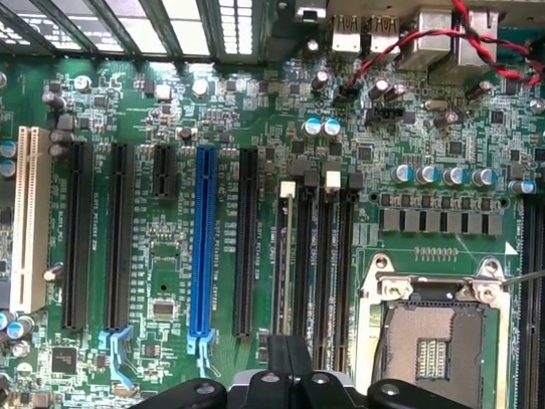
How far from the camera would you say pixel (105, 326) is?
7.2 inches
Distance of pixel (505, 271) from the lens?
8.0 inches
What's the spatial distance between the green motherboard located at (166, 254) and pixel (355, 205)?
3.8 inches
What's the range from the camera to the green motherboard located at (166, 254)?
7.6 inches
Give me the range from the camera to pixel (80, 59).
7.5 inches
